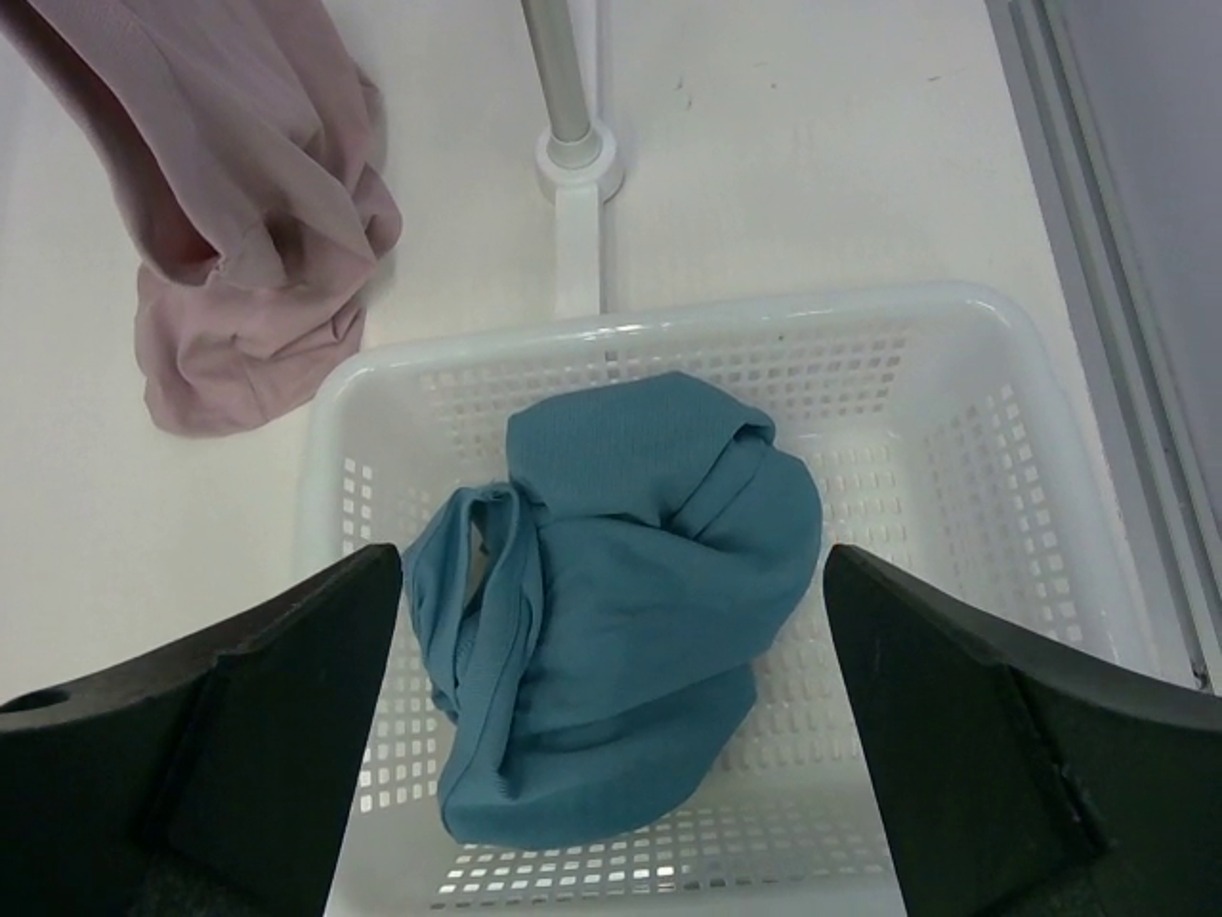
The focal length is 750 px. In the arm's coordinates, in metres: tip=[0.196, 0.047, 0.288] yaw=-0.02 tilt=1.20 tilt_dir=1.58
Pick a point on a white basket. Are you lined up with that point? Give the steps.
White basket: pixel (955, 383)
Where the gripper would land if lowered straight down: (655, 655)
Gap right in the image ≈ 0.157 m
Gap up in the image ≈ 0.133 m
Image right, in the arm's axes = (cos(yaw), sin(yaw)) = (cos(-0.02), sin(-0.02)) = (1.000, -0.020)
Image up, in the arm's axes = (-sin(yaw), cos(yaw)) = (0.020, 1.000)
Move = gap right * image right + gap up * image up = 0.157 * (1.000, -0.020) + 0.133 * (0.020, 1.000) = (0.160, 0.130) m
New position = tip + move = (0.196, 0.047) + (0.160, 0.130) = (0.356, 0.177) m
Distance to move = sqrt(0.160^2 + 0.130^2) = 0.206 m
Lined up (within 0.02 m)? 0.206 >= 0.02, so no
